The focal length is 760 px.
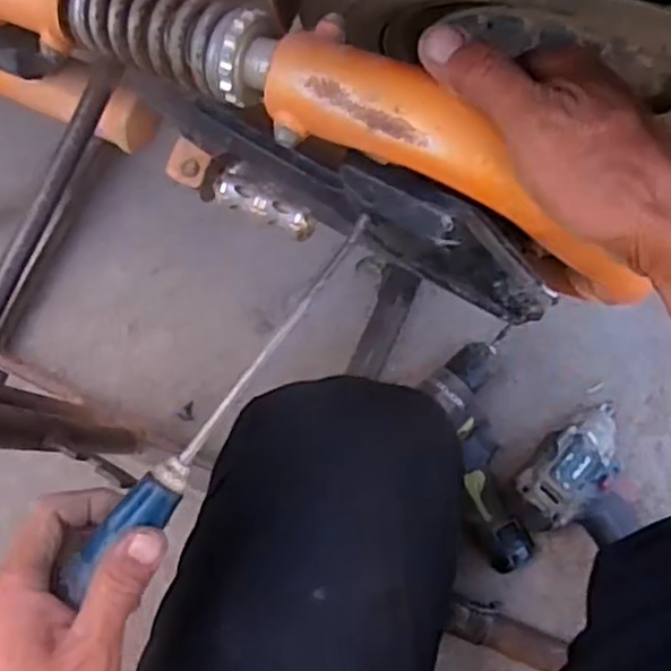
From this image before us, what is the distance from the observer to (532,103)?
28.4 centimetres

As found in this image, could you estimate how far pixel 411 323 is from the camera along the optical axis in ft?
2.474

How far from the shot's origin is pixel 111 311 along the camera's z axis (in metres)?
0.752

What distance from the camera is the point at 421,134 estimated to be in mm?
314

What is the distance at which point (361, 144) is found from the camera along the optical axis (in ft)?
1.083

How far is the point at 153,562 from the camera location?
364 millimetres

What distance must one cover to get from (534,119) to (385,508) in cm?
25.3

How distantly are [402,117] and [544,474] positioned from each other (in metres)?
0.436

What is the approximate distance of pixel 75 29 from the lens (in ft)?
1.244

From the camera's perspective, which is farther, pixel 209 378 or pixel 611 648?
pixel 209 378

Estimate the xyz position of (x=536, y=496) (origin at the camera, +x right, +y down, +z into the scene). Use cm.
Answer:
(17.4, 13.8, 65.8)

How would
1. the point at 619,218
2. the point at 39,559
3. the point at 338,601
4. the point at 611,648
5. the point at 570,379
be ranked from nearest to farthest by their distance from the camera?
the point at 619,218 < the point at 39,559 < the point at 338,601 < the point at 611,648 < the point at 570,379

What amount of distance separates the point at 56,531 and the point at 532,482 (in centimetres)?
42.2

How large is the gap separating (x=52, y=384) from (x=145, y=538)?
0.406 metres

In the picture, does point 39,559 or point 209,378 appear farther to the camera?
point 209,378

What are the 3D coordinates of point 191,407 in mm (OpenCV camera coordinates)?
(-140, 71, 748)

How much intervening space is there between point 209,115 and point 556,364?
434 mm

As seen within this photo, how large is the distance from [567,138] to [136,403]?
56.1cm

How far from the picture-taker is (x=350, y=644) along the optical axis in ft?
1.390

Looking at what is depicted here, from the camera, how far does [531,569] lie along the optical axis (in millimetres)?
724

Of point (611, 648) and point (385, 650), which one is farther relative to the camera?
point (611, 648)

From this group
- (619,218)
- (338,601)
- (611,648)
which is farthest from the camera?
(611,648)

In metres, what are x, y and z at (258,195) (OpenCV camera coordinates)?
(-0.053, -0.096, 0.524)
